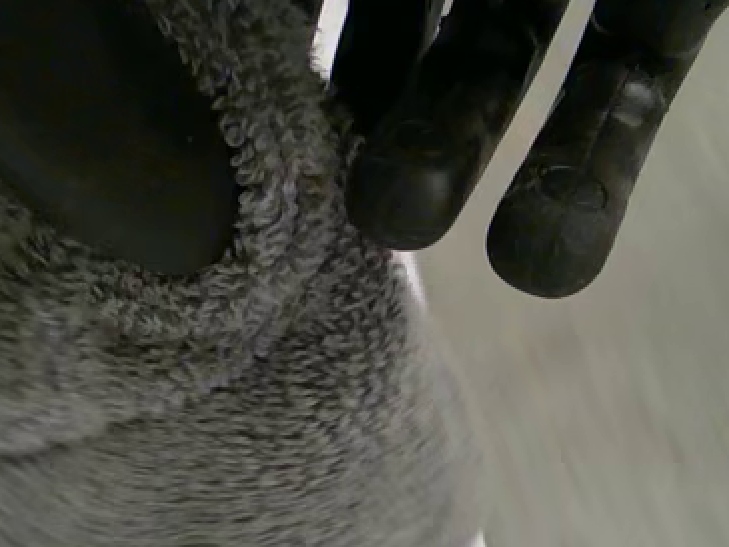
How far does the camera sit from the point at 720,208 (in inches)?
26.06

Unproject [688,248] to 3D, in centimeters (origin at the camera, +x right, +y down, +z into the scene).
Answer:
(26.5, -2.0, 67.0)

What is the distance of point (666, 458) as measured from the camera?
0.660 meters

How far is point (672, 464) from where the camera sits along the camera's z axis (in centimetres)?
65.6

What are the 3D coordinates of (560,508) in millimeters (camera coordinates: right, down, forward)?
(169, 205, 694)

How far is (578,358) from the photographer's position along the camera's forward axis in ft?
2.305

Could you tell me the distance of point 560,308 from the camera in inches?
28.17

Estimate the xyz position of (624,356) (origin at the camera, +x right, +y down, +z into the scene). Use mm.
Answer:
(219, 71, 684)

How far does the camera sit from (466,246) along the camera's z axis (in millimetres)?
765

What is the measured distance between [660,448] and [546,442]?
3.66 inches

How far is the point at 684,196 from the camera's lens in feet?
2.219

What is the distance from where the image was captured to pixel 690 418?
65.4 cm

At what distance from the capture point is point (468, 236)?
765 millimetres
